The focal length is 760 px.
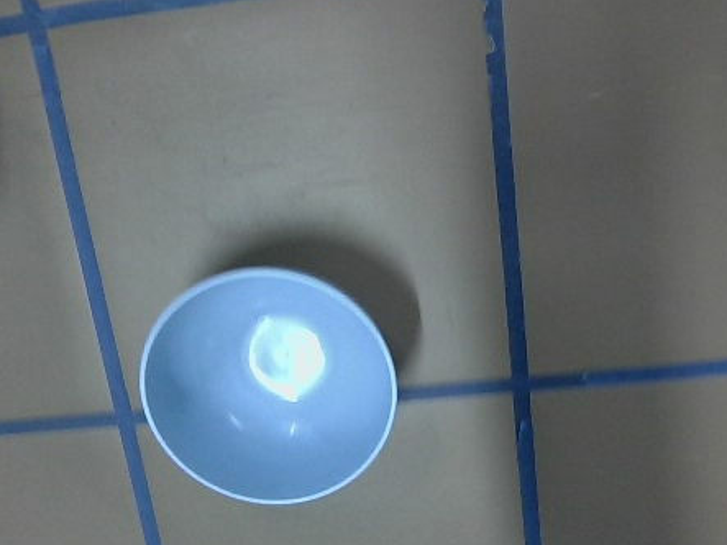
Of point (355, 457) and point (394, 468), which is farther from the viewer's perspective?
point (394, 468)

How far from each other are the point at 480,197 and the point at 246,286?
5.37 inches

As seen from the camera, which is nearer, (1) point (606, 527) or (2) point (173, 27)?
(2) point (173, 27)

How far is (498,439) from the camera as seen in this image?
0.45 meters

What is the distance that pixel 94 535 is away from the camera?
49.2 centimetres

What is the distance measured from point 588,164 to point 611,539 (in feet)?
0.77

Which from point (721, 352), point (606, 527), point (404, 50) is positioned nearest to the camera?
point (404, 50)

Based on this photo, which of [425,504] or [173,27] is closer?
[173,27]

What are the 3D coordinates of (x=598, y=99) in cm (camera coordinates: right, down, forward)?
(12.3, -9.1, 39.9)

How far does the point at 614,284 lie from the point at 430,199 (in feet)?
0.37

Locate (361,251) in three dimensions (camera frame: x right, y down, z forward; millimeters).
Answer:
(-1, -12, 431)

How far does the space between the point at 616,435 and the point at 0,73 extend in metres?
0.40

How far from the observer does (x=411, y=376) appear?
45.0 cm

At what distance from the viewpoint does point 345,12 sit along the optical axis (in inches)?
15.68

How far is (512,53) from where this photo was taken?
39.7 cm

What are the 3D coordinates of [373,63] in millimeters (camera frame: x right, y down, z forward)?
(5, -110, 404)

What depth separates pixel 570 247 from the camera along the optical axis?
420mm

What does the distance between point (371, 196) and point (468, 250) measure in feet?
0.20

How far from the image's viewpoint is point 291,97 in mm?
411

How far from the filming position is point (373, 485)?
47.0cm

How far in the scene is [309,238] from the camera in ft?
1.42

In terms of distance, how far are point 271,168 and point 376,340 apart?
0.11 metres

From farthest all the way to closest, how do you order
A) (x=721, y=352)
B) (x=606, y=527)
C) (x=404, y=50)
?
1. (x=606, y=527)
2. (x=721, y=352)
3. (x=404, y=50)
